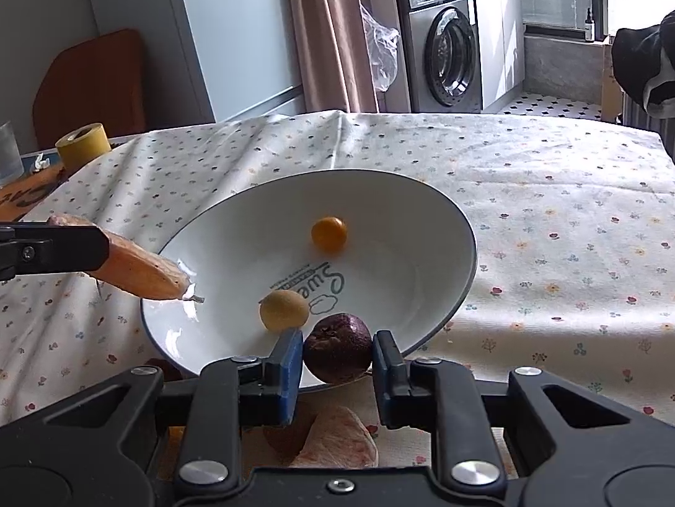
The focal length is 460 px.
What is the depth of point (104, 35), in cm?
112.3
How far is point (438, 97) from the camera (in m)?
1.850
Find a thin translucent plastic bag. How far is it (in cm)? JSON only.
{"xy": [380, 38], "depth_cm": 145.6}
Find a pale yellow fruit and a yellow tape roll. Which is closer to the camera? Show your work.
Pale yellow fruit: at (284, 310), depth ≈ 25.7 cm
Yellow tape roll: at (84, 144), depth ≈ 57.8 cm
Compare the depths: 25.7 < 57.8
Closer to the camera: pale yellow fruit
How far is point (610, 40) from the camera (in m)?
2.011
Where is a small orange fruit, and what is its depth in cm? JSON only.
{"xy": [328, 231], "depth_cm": 31.9}
